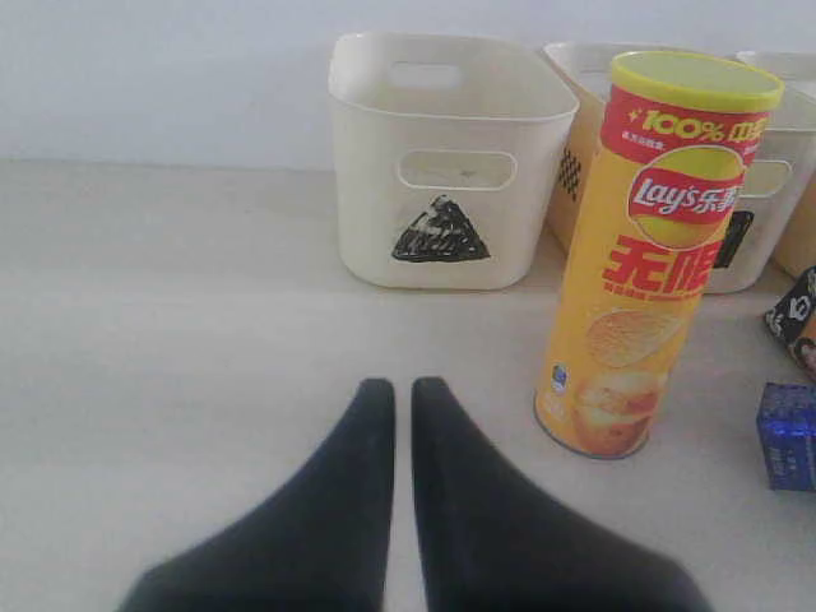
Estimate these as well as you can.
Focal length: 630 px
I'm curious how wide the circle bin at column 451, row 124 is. about 14.9 cm
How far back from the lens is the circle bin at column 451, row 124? about 38.5 cm
